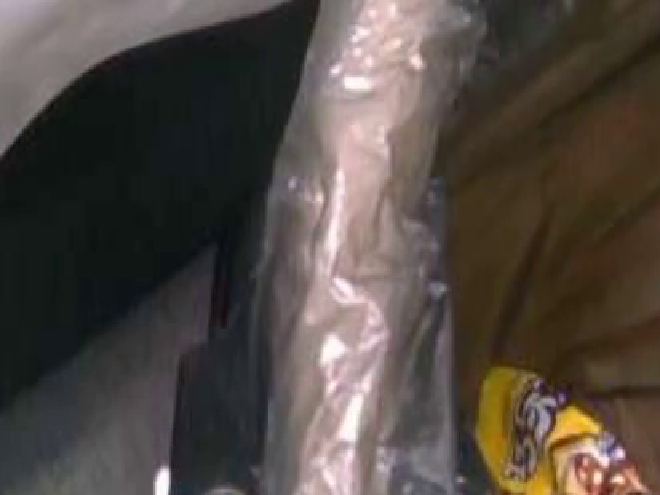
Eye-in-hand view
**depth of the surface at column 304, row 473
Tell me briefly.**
The range from the camera to the surface at column 304, row 473 is 3.5 in.

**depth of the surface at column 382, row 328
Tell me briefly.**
The range from the camera to the surface at column 382, row 328 is 3.7 in.

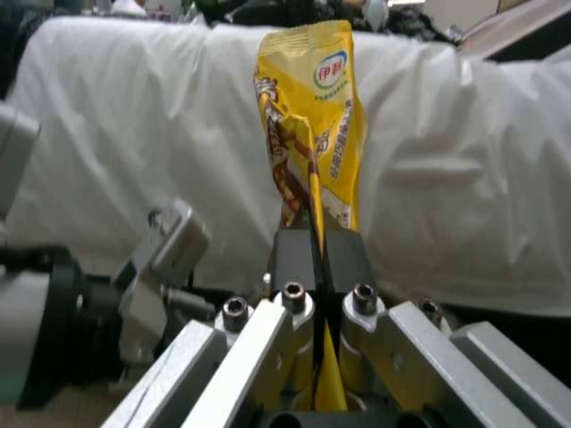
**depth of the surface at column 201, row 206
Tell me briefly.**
The range from the camera to the surface at column 201, row 206 is 13.7 in.

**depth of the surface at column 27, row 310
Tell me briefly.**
The range from the camera to the surface at column 27, row 310 is 7.2 in.

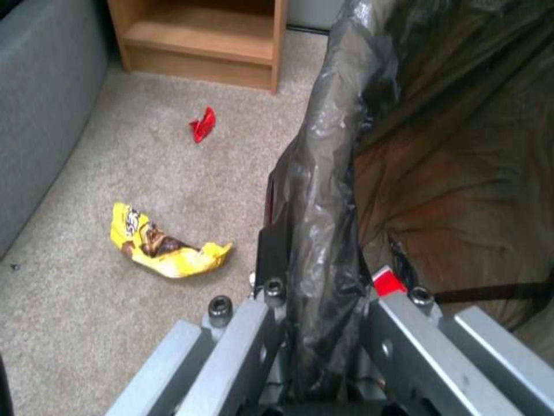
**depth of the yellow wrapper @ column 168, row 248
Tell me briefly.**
The range from the camera to the yellow wrapper @ column 168, row 248 is 16.5 in.

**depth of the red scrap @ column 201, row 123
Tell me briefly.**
The range from the camera to the red scrap @ column 201, row 123 is 25.0 in.

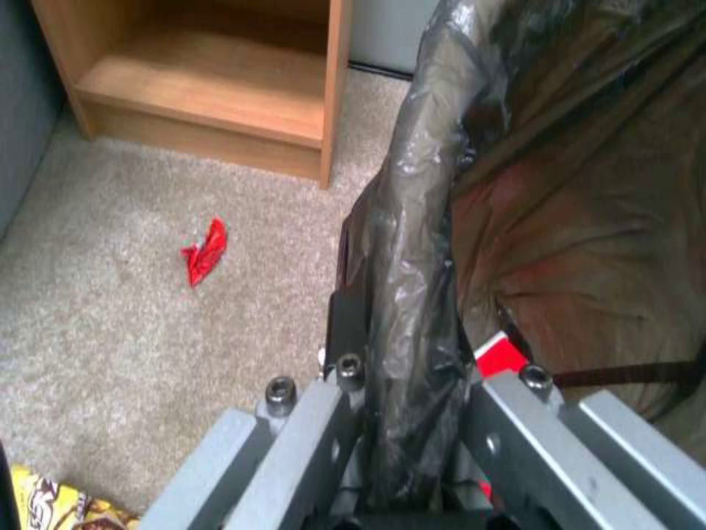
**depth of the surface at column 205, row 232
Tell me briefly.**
The range from the camera to the surface at column 205, row 232 is 20.5 in.

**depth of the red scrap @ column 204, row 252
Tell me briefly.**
The range from the camera to the red scrap @ column 204, row 252 is 19.3 in.

